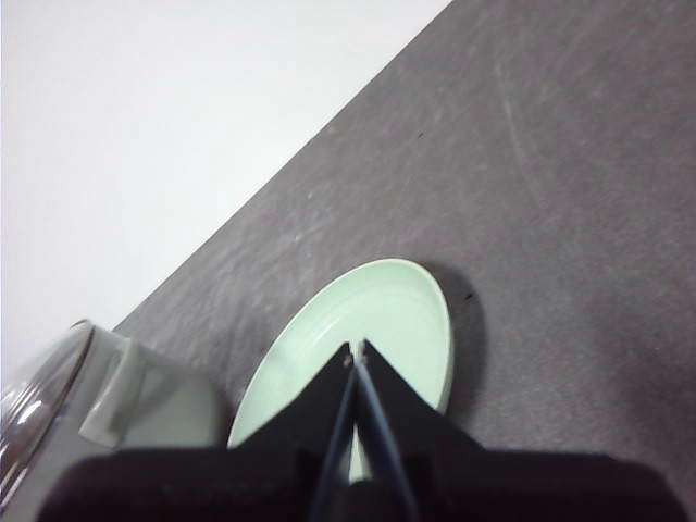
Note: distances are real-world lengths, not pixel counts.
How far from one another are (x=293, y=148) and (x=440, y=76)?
333 mm

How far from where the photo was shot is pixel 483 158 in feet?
1.266

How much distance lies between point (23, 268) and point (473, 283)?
0.980m

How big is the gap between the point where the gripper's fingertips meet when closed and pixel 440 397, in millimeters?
129

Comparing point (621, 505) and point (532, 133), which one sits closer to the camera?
point (621, 505)

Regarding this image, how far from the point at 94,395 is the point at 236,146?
21.96 inches

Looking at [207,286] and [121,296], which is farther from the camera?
[121,296]

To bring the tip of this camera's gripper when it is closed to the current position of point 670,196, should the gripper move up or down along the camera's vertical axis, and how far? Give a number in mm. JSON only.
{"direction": "up", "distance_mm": 57}

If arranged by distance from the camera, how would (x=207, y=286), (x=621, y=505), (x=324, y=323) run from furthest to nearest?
(x=207, y=286) → (x=324, y=323) → (x=621, y=505)

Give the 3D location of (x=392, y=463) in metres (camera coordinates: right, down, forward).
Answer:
(0.006, 0.034, 0.081)

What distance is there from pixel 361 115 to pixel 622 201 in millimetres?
468

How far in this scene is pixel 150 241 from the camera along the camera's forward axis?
36.58 inches

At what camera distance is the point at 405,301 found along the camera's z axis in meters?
0.336

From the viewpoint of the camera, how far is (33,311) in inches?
40.68

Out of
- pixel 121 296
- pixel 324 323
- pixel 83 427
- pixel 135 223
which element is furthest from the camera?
pixel 121 296

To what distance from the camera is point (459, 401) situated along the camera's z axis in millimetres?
263

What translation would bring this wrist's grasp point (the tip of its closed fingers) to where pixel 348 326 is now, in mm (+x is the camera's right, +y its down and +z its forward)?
(-6, 26, 241)

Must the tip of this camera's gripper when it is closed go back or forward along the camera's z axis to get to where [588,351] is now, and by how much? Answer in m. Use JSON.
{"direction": "forward", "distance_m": 0.093}

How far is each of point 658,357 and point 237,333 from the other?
0.426 m

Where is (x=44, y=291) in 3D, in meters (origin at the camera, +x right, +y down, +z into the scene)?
(-0.636, 0.066, 1.002)

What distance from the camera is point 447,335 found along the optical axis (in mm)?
259

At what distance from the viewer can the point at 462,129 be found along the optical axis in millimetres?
438

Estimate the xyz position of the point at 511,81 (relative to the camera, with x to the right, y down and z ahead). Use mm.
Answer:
(134, -154, 425)

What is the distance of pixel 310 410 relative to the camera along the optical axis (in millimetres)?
91

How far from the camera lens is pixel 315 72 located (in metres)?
0.738

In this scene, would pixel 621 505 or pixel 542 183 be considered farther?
pixel 542 183

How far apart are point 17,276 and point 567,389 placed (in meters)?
1.077
